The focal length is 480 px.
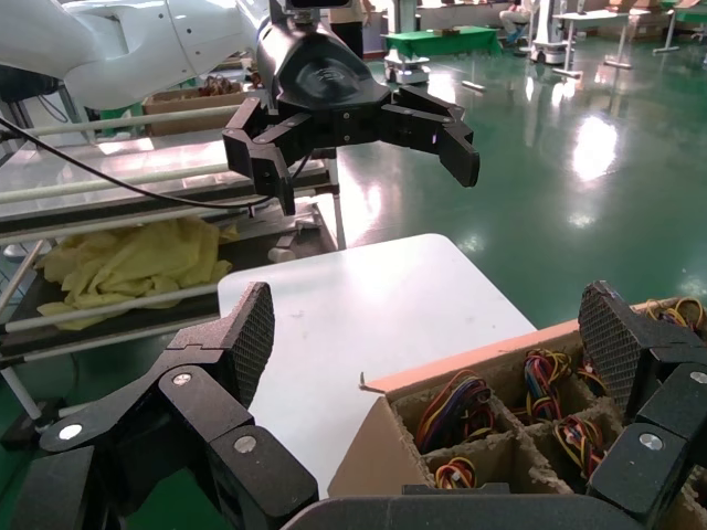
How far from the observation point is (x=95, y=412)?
0.10m

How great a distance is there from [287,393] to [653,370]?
0.74 meters

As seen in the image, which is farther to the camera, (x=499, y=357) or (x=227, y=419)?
(x=499, y=357)

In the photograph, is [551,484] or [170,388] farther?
[551,484]

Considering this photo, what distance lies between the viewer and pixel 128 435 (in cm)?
9.4

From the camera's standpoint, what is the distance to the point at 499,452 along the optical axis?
1.379ft

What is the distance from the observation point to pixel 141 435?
0.09 m

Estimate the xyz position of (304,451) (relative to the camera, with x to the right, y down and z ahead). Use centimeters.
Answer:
(-6.9, 26.8, 69.5)

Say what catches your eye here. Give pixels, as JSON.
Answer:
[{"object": "white table", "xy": [362, 309]}]

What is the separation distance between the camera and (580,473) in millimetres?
386

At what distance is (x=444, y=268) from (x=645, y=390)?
1.01m

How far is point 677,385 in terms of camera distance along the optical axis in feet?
0.29

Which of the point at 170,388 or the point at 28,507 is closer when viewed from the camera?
the point at 28,507

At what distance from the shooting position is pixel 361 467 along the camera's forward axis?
44.2cm

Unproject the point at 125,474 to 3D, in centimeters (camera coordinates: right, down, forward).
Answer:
(-4.3, 4.0, 9.4)

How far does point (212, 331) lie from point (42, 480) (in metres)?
0.05

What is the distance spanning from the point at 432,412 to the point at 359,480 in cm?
9.1

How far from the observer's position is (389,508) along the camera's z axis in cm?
6.4
